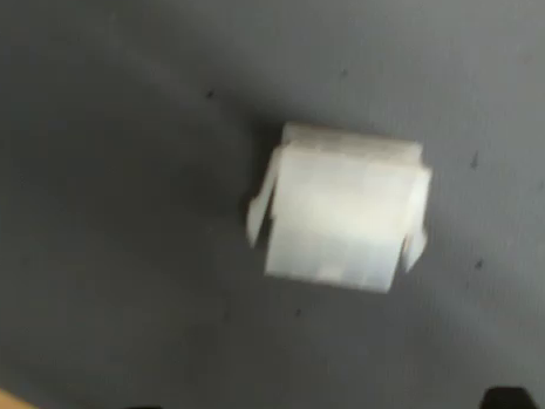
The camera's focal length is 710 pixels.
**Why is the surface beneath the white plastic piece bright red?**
The surface isn't red; it is grey.

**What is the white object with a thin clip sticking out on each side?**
It looks like a plastic electrical connector housing.

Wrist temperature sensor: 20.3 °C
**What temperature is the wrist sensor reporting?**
20.3 °C

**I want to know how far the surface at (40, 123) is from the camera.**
It's roughly 4.9 inches from the lens.

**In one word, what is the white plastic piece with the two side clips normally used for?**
Connecting

